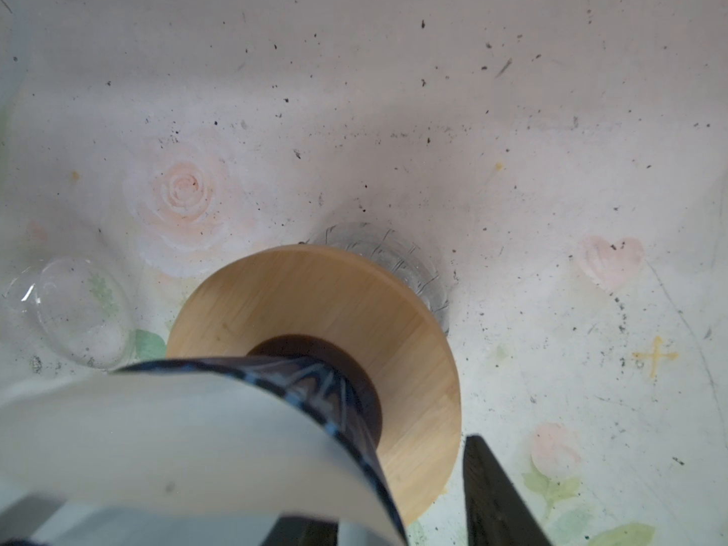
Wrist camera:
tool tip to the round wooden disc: 61 millimetres
